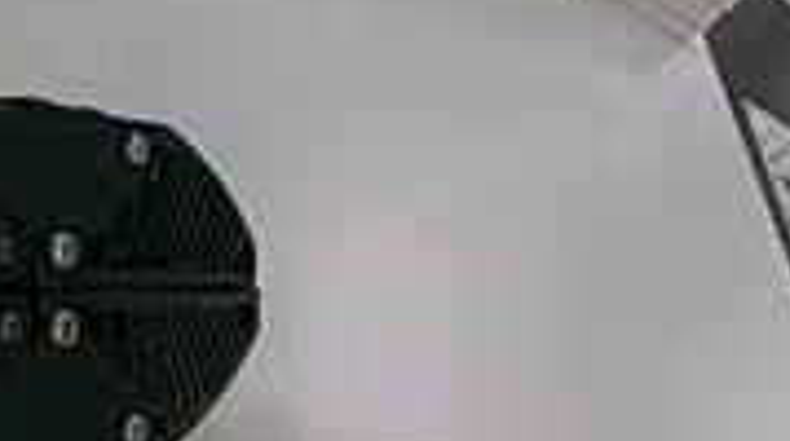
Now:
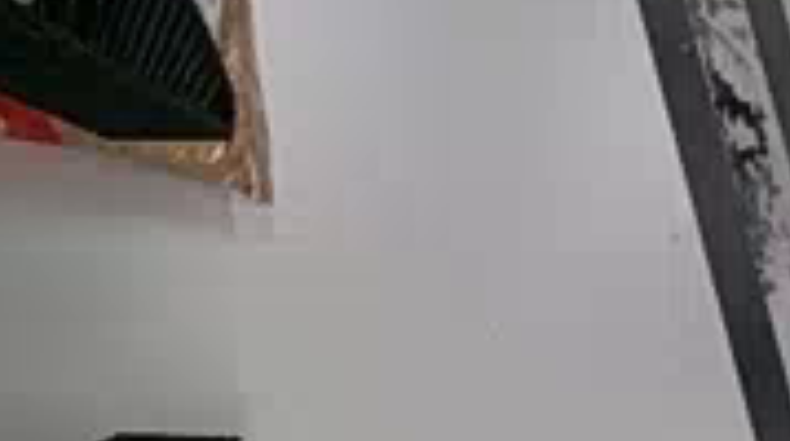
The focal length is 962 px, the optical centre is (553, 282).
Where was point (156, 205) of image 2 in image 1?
out of view
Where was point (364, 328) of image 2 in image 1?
out of view
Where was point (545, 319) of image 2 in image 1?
out of view
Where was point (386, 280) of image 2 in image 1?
out of view
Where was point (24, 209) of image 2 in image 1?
out of view
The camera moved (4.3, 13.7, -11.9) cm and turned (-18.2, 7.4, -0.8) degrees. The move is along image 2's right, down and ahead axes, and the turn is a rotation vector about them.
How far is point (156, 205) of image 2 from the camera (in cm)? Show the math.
Same point in image 1: out of view, so can't triangulate
Depth by eye ≈ 31.3 cm
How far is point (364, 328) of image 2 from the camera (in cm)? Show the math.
Same point in image 1: out of view, so can't triangulate
Depth by eye ≈ 36.8 cm
